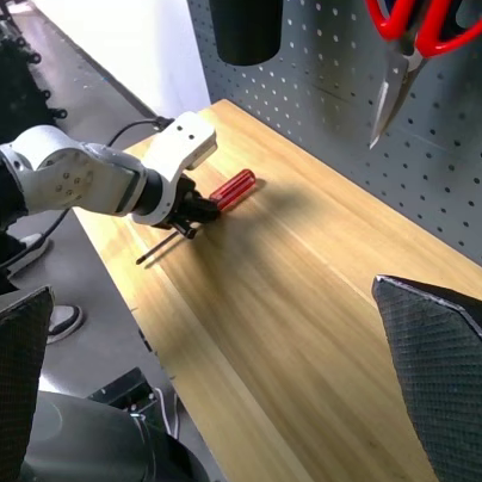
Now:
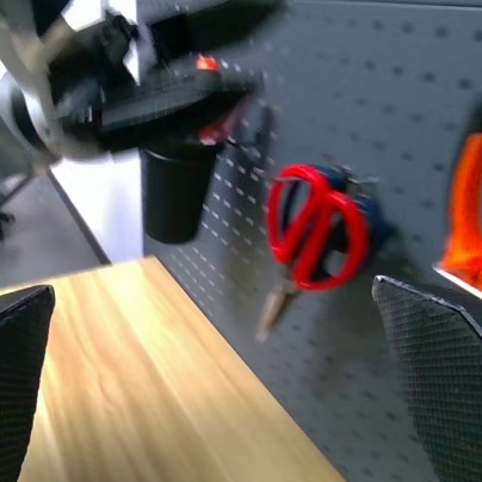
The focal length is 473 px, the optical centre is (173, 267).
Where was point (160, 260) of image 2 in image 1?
[232, 101]
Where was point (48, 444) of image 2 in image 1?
[175, 300]
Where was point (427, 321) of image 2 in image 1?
on the gripper
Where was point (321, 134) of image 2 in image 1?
out of view
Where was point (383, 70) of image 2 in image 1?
out of view
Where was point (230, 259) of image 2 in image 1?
[315, 70]
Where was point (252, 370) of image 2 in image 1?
[361, 186]
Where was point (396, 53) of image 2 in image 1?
out of view
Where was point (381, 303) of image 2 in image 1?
on the gripper
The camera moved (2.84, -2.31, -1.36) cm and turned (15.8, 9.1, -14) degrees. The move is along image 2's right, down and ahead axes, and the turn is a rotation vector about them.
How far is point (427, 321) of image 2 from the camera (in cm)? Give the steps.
Match in image 1: it moves with the camera, so can't triangulate
Depth ≈ 8.4 cm
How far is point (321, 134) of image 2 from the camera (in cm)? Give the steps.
Match in image 1: out of view, so can't triangulate
Depth ≈ 38.3 cm
